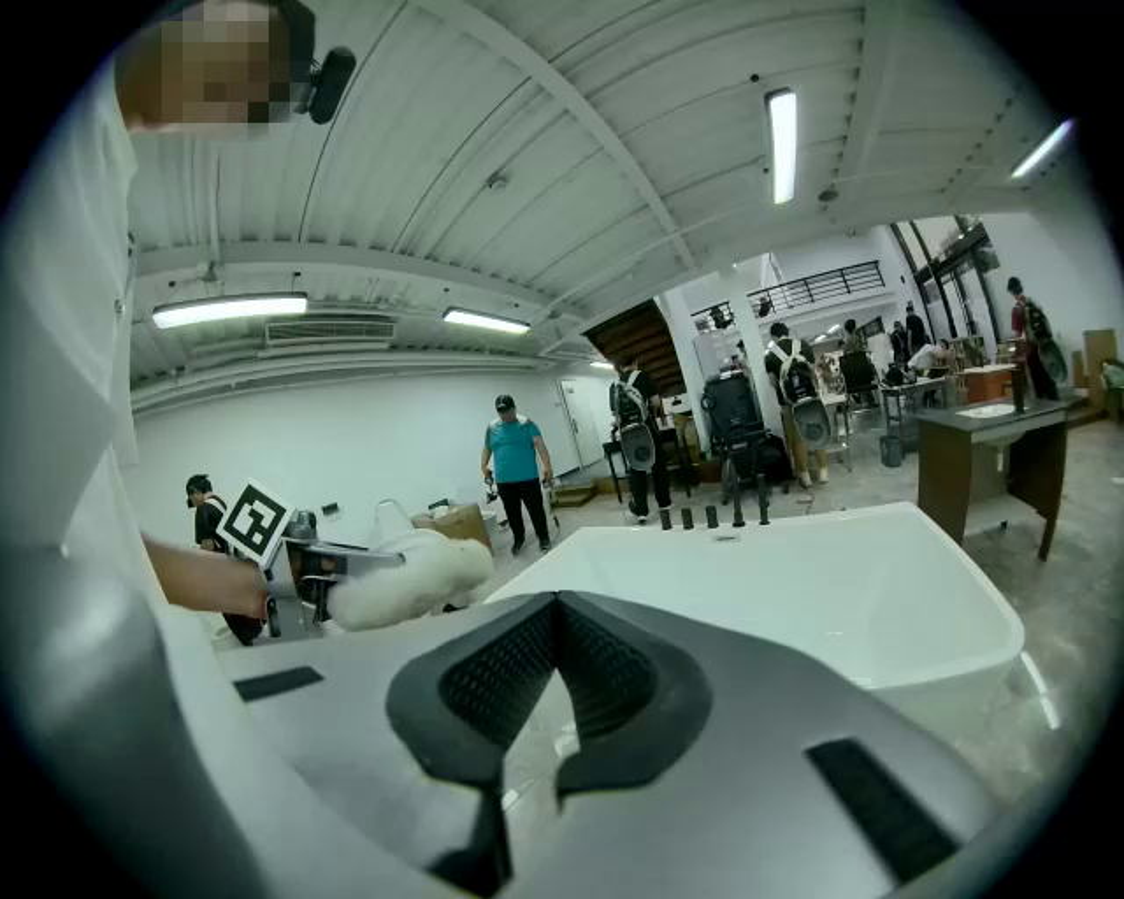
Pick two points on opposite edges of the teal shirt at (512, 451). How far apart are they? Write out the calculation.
Physical size ~ 56.0 cm
Edges: (512, 422), (512, 481)
Apparent size = 481 - 422 = 59 px
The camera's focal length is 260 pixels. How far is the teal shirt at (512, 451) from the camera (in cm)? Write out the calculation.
Distance = focal length * physical size / apparent size = 260 * 56.0 / 59 = 246.8 cm
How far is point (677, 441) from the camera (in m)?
2.81
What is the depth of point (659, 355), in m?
4.18
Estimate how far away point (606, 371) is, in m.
6.26
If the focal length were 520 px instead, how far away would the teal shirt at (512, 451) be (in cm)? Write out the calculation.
Distance = focal length * physical size / apparent size = 520 * 56.0 / 59 = 493.6 cm
